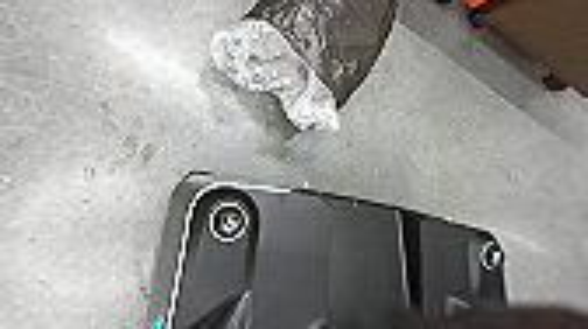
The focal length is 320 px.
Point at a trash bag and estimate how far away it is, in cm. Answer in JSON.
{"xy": [295, 54], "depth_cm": 61.4}
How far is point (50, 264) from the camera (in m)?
0.627
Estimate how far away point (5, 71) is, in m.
0.616
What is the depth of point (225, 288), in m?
0.438
